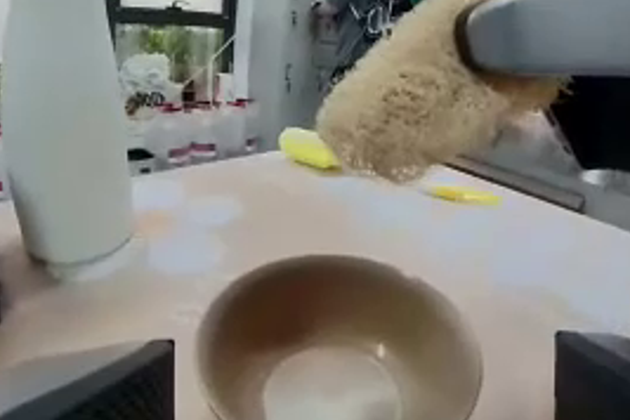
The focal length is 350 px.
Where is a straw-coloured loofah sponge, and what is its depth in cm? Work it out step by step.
Location: (409, 107)
Endpoints: (402, 19), (483, 147)
Size in pixels = √((483 - 402)² + (147 - 19)²) = 151 px
True size ≈ 5.3 cm
Depth = focal length · true size / size in pixels = 350 · 5.3 / 151 = 12.3 cm
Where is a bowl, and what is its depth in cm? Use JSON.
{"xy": [336, 364], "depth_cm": 16.9}
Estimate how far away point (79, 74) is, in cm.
18.2
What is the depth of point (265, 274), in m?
0.161
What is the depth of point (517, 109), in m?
0.119
